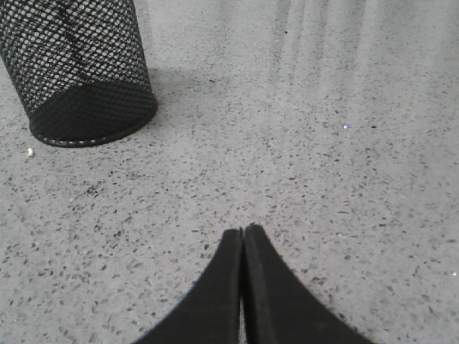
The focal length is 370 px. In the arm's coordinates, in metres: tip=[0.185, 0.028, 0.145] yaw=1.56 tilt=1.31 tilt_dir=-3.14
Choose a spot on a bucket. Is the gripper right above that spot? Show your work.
Bucket: pixel (79, 64)
Spot straight below the gripper: (253, 317)
Gap right in the picture ≈ -0.089 m
Gap up in the picture ≈ 0.123 m
Picture right, in the arm's axes = (cos(yaw), sin(yaw)) = (cos(1.56), sin(1.56)) = (0.011, 1.000)
Picture up, in the arm's axes = (-sin(yaw), cos(yaw)) = (-1.000, 0.011)
Move = gap right * picture right + gap up * picture up = -0.089 * (0.011, 1.000) + 0.123 * (-1.000, 0.011) = (-0.124, -0.088) m
Target = tip + move = (0.185, 0.028) + (-0.124, -0.088) = (0.061, -0.060) m
Distance to move = sqrt((-0.124)^2 + (-0.088)^2) = 0.152 m
Lined up (within 0.02 m)? 0.152 >= 0.02, so no
